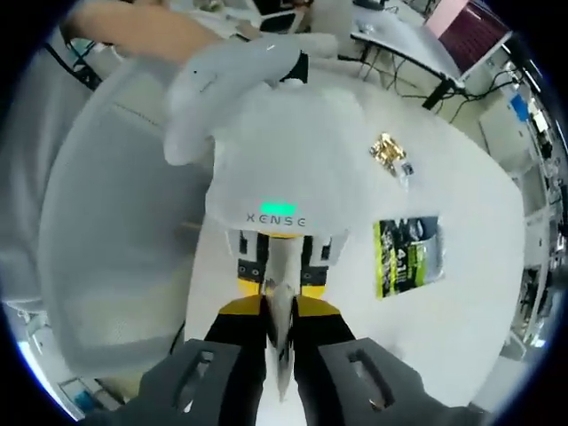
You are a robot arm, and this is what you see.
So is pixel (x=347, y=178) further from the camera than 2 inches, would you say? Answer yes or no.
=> yes
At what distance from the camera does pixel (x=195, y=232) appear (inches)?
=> 10.5 inches
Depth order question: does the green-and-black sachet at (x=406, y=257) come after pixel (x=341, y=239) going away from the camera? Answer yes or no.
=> yes
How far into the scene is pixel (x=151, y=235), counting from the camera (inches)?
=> 9.1 inches
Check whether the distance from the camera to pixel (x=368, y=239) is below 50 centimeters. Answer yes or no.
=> yes
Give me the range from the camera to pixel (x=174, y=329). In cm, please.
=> 23.1 centimeters
